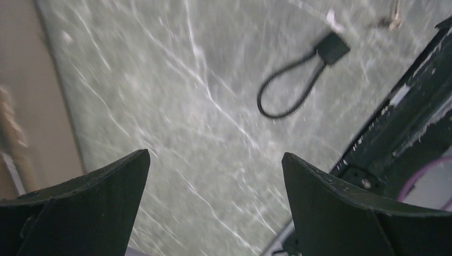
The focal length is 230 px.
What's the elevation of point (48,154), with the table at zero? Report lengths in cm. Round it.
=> 7
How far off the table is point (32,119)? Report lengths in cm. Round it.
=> 8
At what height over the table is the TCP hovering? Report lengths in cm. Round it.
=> 20
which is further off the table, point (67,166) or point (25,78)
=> point (25,78)
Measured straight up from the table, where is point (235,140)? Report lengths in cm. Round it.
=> 0
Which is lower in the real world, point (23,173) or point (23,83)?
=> point (23,83)
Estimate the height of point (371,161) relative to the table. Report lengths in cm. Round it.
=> 0
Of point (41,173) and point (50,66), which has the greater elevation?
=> point (41,173)
